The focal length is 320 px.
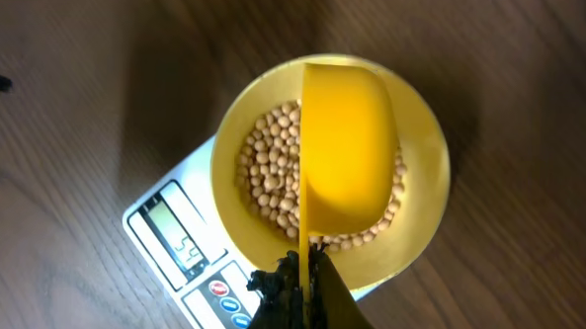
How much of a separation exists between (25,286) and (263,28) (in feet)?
0.961

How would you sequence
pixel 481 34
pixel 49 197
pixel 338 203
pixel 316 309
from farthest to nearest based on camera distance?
pixel 49 197 > pixel 481 34 > pixel 338 203 > pixel 316 309

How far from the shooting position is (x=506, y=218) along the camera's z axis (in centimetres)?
22.7

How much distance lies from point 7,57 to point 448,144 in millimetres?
368

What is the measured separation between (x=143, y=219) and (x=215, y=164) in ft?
0.354

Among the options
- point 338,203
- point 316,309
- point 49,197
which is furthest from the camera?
point 49,197

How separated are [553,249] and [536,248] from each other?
0.012m

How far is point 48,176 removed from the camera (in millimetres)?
269

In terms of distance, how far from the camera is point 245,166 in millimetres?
188

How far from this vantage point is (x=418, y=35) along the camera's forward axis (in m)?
0.236

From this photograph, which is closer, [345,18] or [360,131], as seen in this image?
[360,131]

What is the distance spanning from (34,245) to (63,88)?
0.443 ft

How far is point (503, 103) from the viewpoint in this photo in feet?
0.751

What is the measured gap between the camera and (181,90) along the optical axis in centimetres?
25.6

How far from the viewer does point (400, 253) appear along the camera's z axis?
0.541 feet

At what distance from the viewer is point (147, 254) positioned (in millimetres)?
243

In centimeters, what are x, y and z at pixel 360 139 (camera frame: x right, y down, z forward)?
(2.1, -0.8, 9.8)

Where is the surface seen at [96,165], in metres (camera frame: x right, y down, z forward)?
(-0.162, 0.001, 0.264)

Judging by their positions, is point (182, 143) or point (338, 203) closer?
point (338, 203)

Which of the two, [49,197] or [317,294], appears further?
[49,197]

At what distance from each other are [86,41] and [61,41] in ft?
0.074

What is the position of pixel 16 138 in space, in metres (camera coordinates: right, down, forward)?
(-0.236, -0.022, 0.273)

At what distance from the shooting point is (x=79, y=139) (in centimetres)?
26.6
